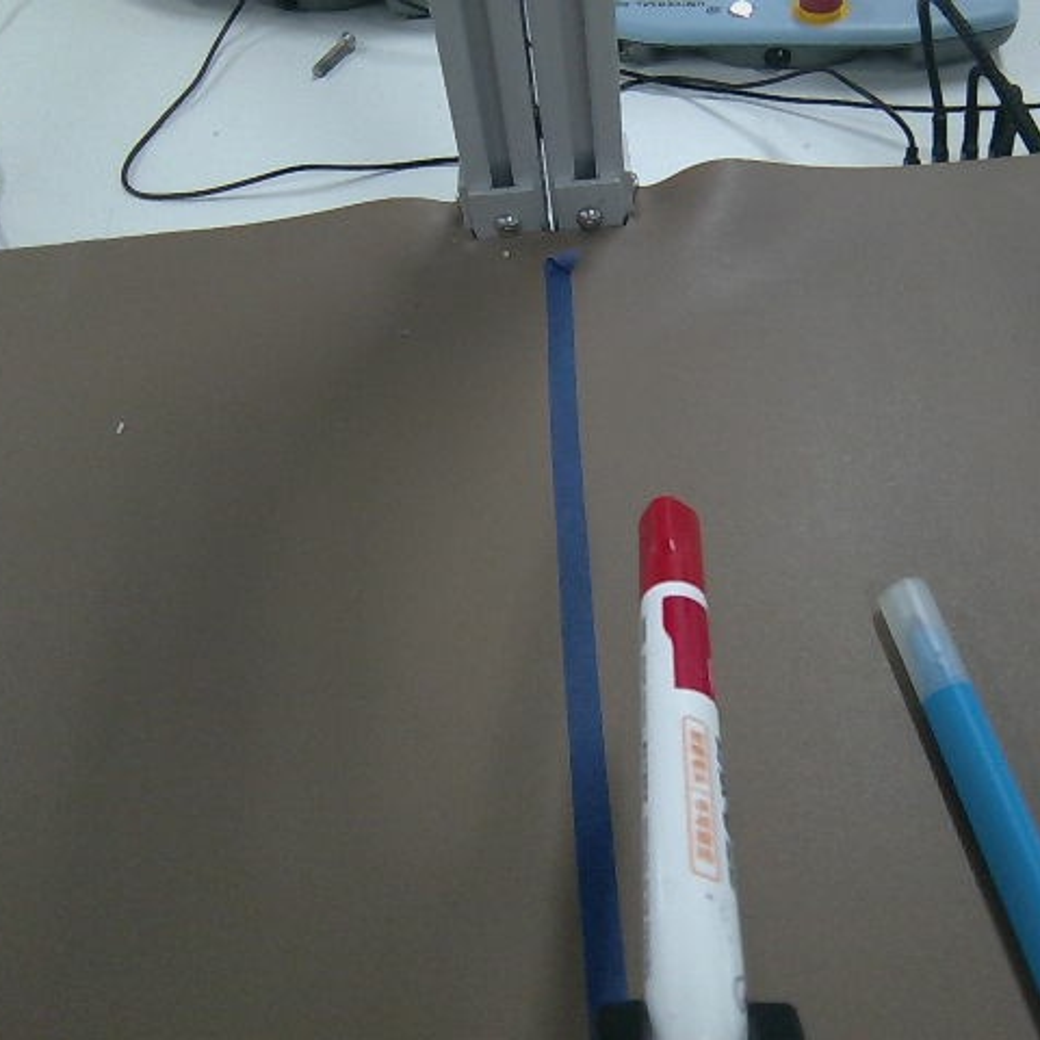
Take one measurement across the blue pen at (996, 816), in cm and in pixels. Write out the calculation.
Real span ≈ 1.5 cm
Endpoints: (973, 827), (1026, 803)
Span in the image = sqrt((1026 - 973)^2 + (827 - 803)^2) = 58 px
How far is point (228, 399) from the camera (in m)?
0.371
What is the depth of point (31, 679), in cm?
30.8
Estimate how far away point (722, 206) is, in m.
0.418
